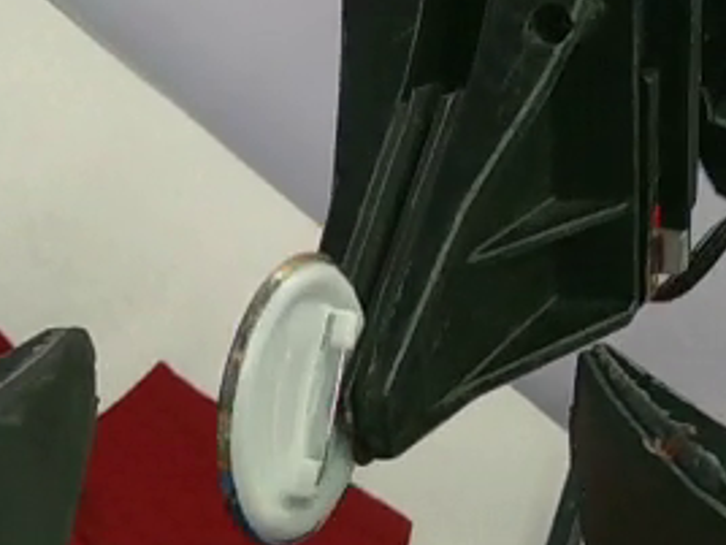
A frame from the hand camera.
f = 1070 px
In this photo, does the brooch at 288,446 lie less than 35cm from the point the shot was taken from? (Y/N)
Y
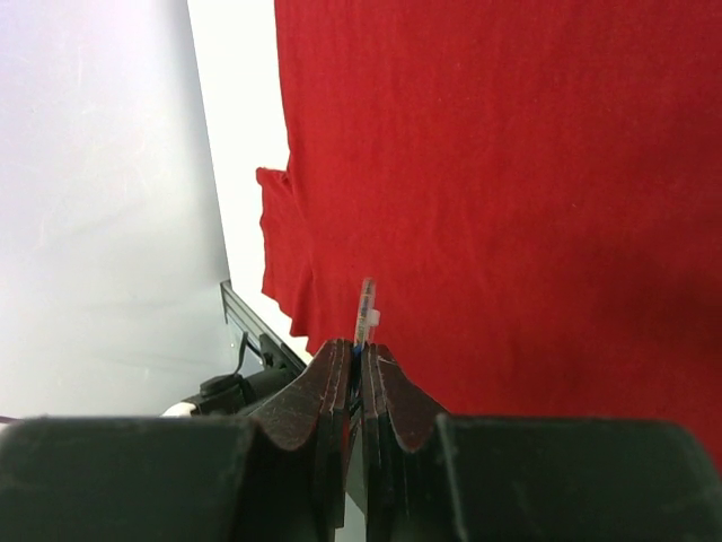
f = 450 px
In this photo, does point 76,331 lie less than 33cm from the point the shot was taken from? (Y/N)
N
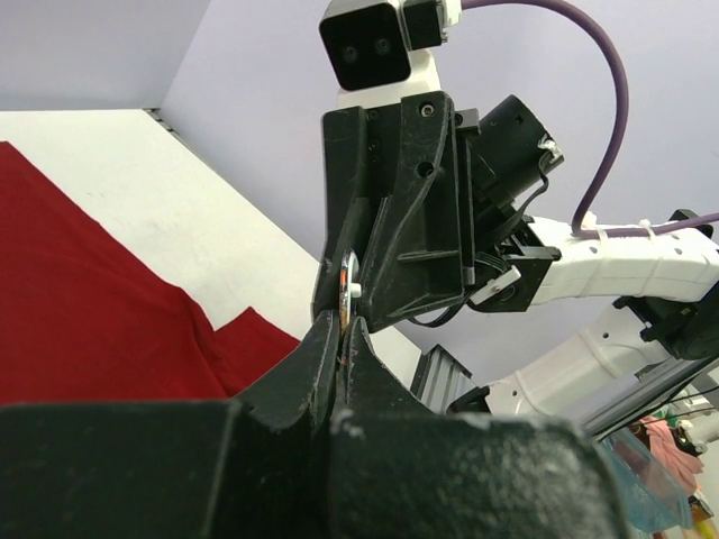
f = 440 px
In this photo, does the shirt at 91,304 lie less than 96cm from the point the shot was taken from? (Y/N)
Y
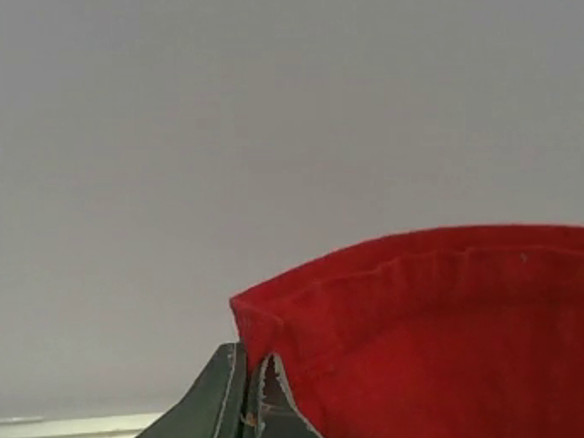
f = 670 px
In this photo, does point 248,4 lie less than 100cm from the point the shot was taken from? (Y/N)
Y
